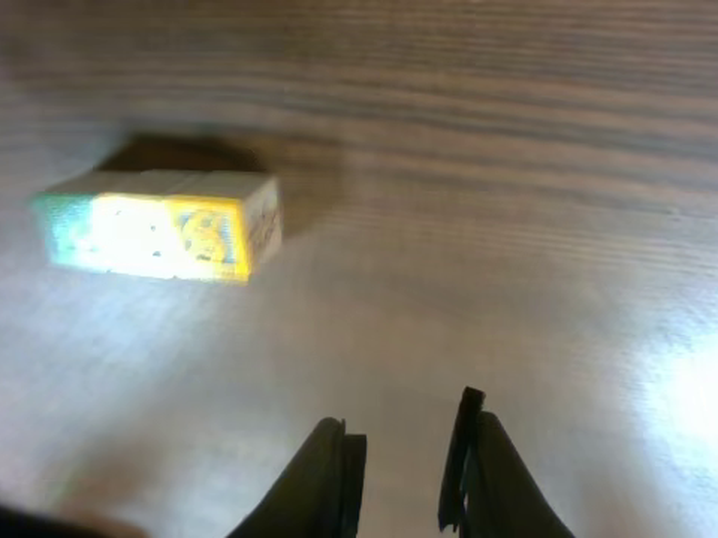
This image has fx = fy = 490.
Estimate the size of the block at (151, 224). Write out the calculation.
True span ≈ 10.0 cm
Edge pixels: (39, 222), (281, 228)
Span in pixels = √((281 - 39)² + (228 - 222)²) = 242 px
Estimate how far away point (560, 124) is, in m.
0.16
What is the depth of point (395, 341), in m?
0.22
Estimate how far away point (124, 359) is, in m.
0.27
